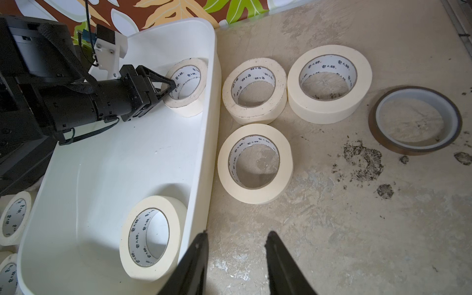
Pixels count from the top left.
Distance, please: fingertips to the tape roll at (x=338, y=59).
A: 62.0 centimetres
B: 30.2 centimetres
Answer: B: 30.2 centimetres
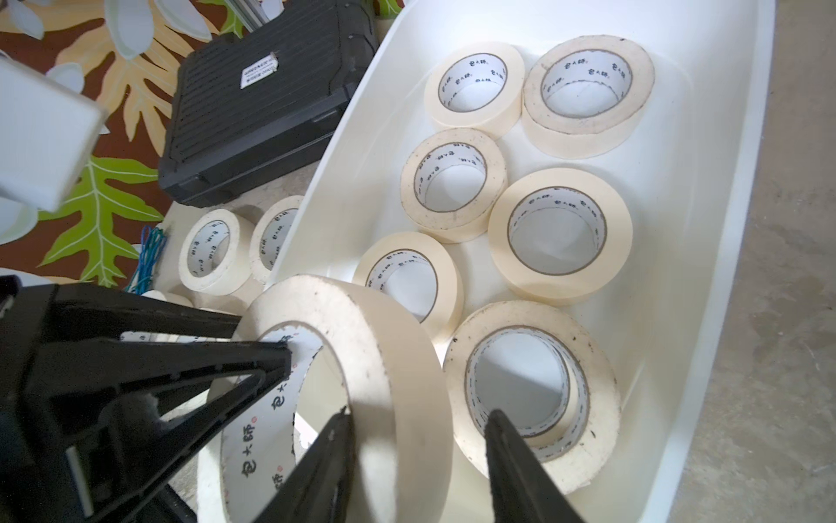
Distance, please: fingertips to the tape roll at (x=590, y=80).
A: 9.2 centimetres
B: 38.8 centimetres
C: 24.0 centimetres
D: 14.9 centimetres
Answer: B: 38.8 centimetres
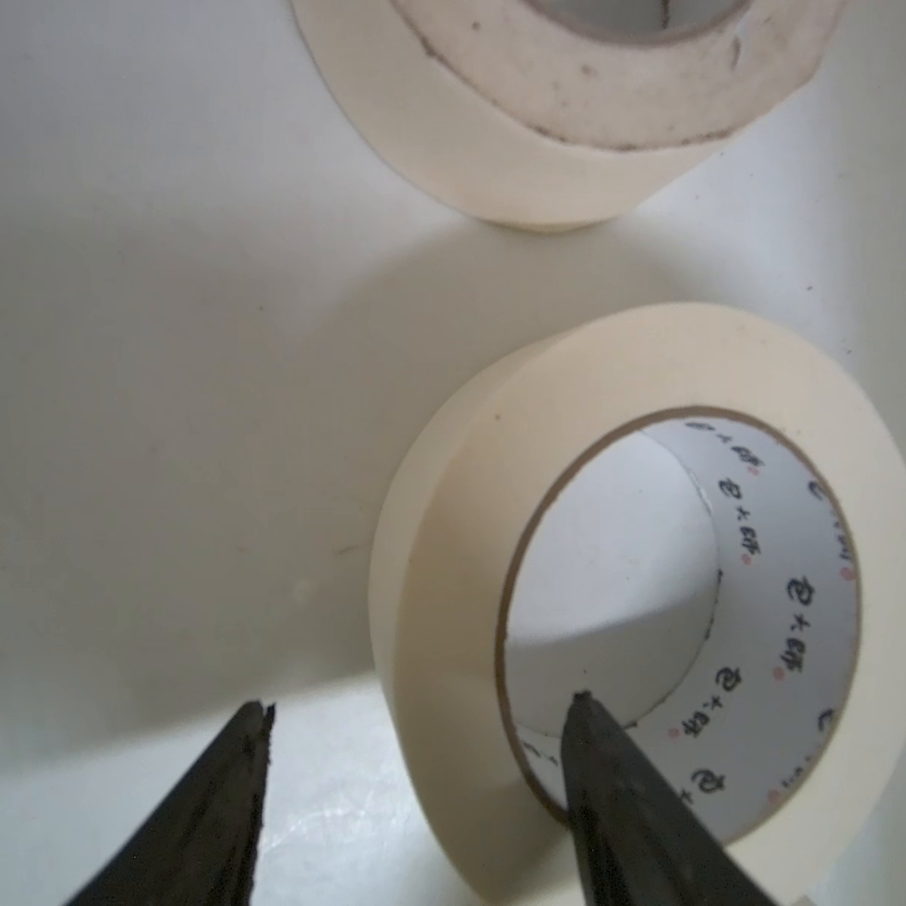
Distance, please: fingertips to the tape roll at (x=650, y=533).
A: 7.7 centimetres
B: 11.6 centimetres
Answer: A: 7.7 centimetres
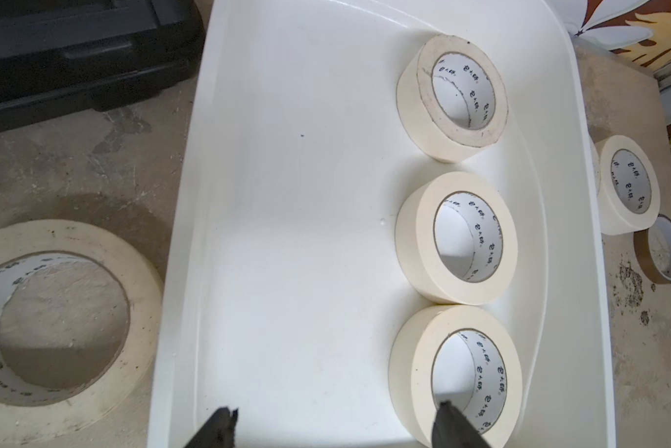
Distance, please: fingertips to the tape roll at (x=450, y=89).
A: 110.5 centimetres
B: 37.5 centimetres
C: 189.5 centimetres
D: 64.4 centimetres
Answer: B: 37.5 centimetres
